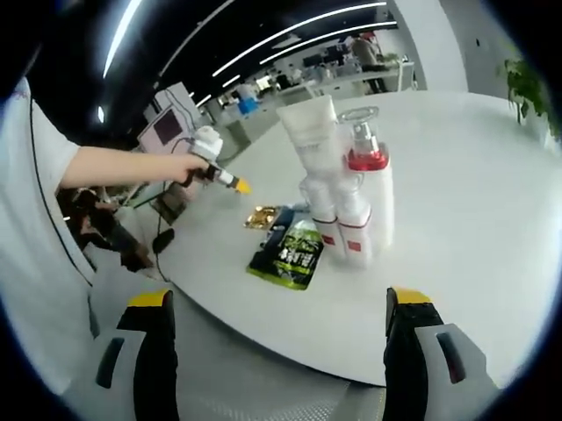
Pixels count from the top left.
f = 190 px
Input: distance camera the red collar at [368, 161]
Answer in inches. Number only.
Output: 5.6
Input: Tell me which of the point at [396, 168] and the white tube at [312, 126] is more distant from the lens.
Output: point at [396, 168]
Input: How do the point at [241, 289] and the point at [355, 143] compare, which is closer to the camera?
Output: point at [355, 143]
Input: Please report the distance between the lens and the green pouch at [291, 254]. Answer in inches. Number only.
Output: 10.6
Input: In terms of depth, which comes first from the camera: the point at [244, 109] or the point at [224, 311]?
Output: point at [224, 311]
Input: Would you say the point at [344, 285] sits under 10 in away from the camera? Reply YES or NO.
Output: YES
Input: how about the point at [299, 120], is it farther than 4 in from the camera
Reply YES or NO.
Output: YES
